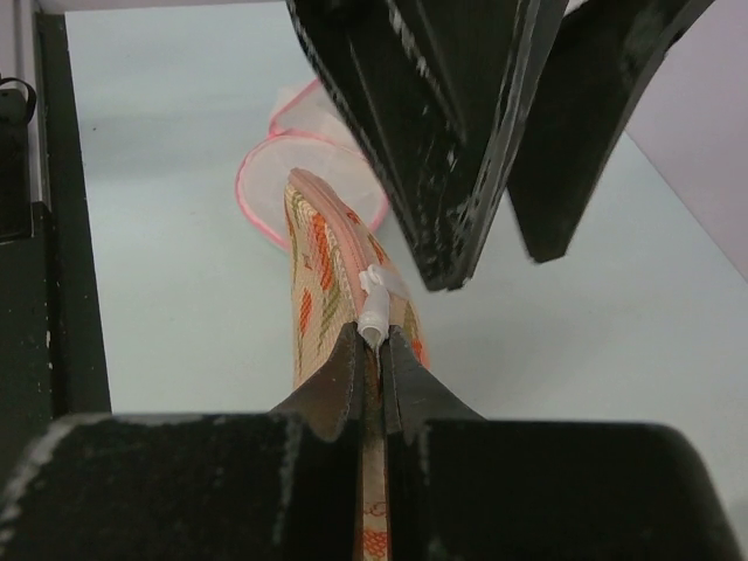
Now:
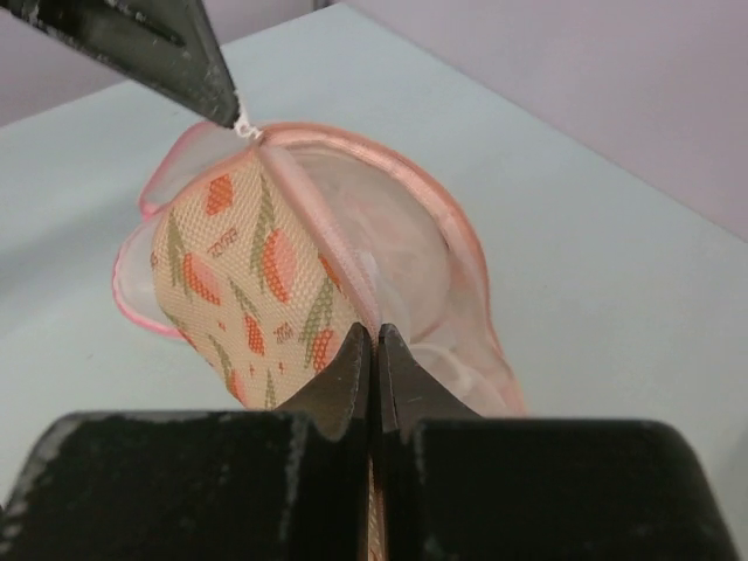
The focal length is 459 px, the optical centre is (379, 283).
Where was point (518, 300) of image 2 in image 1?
[559, 317]
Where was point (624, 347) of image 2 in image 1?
[638, 397]
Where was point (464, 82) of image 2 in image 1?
hidden
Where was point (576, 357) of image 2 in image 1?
[590, 385]
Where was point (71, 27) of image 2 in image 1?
moved
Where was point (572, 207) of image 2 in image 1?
[648, 259]
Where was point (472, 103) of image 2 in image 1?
hidden
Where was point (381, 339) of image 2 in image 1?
on the gripper
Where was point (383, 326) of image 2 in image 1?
on the gripper
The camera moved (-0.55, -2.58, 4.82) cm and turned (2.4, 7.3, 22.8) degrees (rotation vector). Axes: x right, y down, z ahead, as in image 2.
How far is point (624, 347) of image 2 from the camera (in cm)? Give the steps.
Match in image 1: (638, 397)
Lens distortion: small
Without the rotation = (638, 397) rotated by (-2.4, -7.3, -22.8) degrees = (594, 317)
Disparity in x = 594 − 624 = -30 px
Pixels from centre = 594 − 379 = 215 px
Depth = (focal length × move right − pixels from centre × move ahead) / disparity = (459 × (-0.55) − 215 × 4.82) / (-30) = (-252.45 − 1036.3) / (-30) = -1288.75 / (-30) = 43.0 cm
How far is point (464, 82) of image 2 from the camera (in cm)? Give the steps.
Match in image 1: hidden, so can't triangulate
Depth ≈ 67.2 cm
